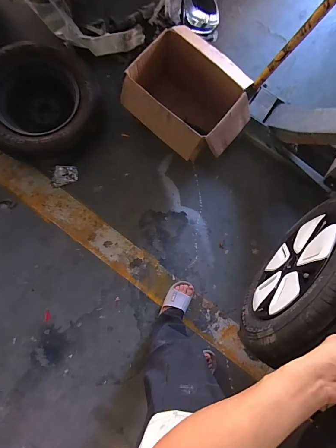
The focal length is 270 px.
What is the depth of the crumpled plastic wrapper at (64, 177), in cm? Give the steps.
Opposite edges: (51, 177), (78, 177)
Physical size ≈ 12.0 cm
Size in the image = 78 - 51 = 27 px
Distance from the camera = focal length × physical size / size in the image = 270 × 12.0 / 27 = 120.0 cm
